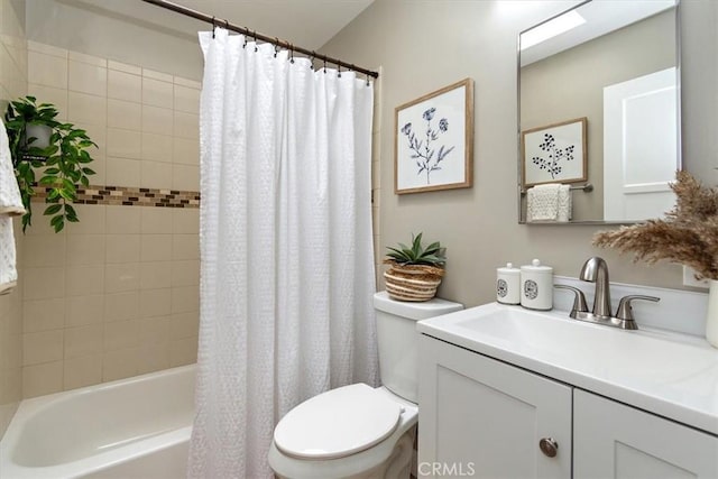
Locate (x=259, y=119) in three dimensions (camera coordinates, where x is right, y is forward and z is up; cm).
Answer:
(-42, 143, 50)

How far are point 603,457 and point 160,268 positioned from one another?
83.6 inches

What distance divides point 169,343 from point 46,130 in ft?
4.11

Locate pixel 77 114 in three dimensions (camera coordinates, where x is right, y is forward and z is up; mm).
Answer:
(-1440, 1747, 638)

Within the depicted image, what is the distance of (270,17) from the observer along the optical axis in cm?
204

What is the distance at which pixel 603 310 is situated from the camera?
3.24 feet

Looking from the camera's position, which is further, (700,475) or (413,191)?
(413,191)

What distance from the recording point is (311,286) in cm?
157

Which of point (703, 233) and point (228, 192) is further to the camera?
point (228, 192)

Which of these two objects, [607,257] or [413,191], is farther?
[413,191]

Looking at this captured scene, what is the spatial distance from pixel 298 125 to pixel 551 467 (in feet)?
4.82

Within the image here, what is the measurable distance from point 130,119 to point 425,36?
1.62m

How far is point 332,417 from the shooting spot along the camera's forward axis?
1209mm

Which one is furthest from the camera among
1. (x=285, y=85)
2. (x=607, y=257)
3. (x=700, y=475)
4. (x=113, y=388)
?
(x=113, y=388)

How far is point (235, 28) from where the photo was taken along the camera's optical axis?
1.41m

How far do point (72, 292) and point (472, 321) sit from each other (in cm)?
195

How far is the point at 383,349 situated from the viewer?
1469mm

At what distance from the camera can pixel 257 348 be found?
1.43 meters

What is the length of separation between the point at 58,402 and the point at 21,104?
135cm

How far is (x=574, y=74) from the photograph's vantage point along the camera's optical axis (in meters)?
1.12

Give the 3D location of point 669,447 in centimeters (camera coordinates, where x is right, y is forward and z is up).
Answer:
(49, 54, -33)

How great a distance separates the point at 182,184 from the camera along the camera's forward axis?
2059 mm

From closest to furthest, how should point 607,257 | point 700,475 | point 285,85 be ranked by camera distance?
1. point 700,475
2. point 607,257
3. point 285,85
